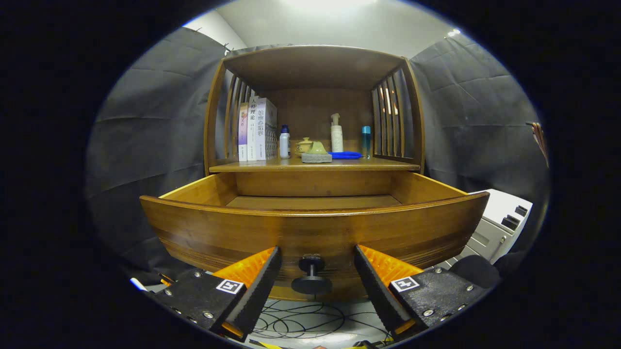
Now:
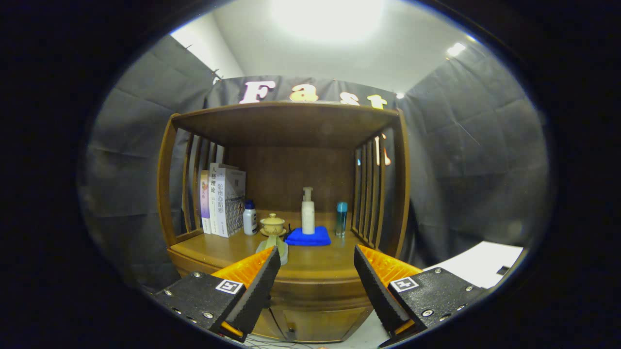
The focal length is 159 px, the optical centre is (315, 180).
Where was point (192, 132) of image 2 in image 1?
[235, 74]
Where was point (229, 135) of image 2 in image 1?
[263, 77]
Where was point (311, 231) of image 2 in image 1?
[341, 150]
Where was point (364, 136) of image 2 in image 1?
[379, 76]
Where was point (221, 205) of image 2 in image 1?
[261, 128]
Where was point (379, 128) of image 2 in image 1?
[391, 68]
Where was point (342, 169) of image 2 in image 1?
[361, 106]
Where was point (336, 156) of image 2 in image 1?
[355, 96]
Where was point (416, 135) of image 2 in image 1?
[421, 93]
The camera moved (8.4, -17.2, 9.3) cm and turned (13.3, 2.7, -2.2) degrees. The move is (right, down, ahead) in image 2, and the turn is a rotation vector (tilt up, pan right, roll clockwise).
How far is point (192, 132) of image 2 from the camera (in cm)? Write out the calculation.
Match in image 1: (235, 74)
Lens distortion: too large to triangulate
Depth ≈ 34.1 cm
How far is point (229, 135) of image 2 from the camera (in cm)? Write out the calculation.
Match in image 1: (263, 77)
Lens distortion: too large to triangulate
Depth ≈ 42.3 cm
